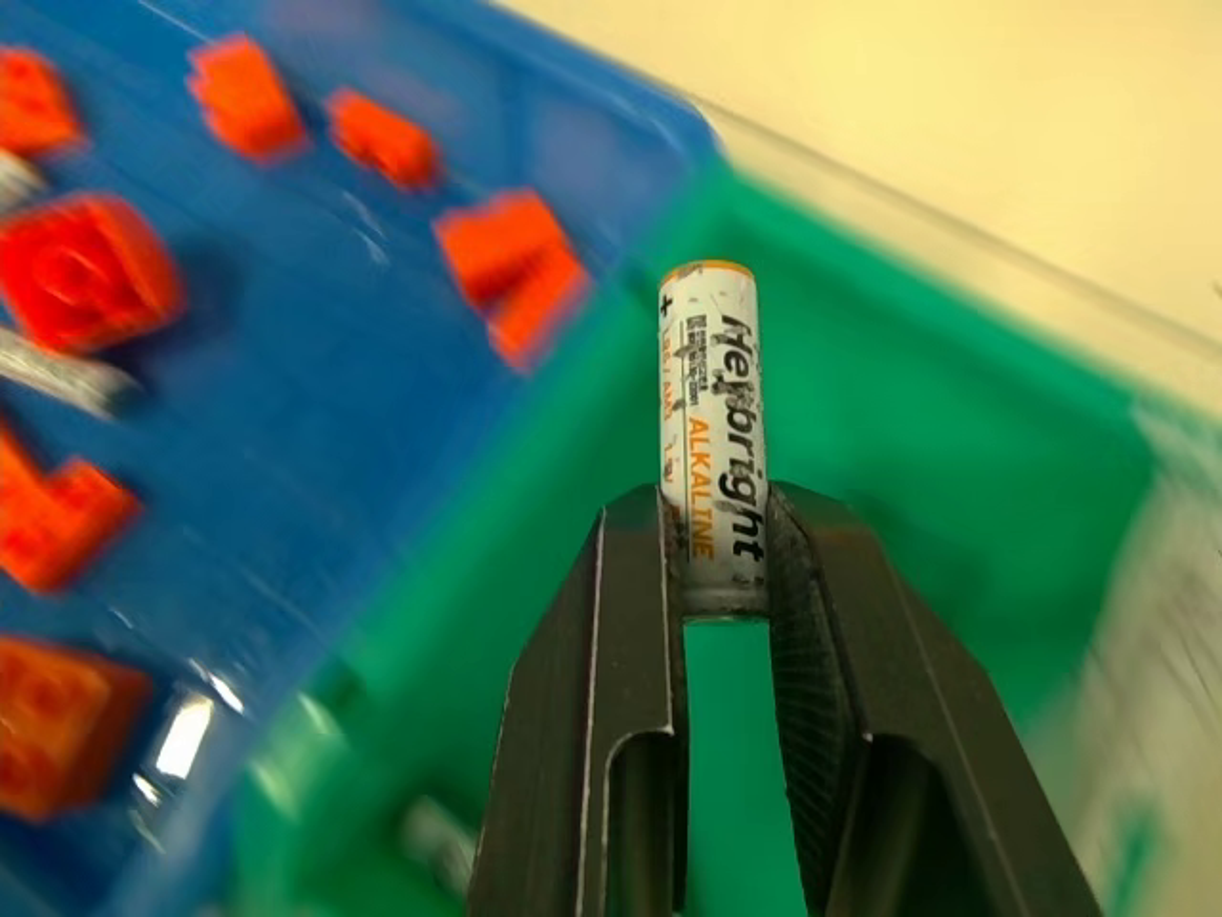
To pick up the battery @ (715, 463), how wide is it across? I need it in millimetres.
Probably around 13 mm.
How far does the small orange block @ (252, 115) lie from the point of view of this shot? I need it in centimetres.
It's 22 cm away.
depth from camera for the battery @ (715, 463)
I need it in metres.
Looks like 0.10 m.
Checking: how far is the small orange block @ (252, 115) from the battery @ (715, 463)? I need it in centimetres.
Just about 20 cm.
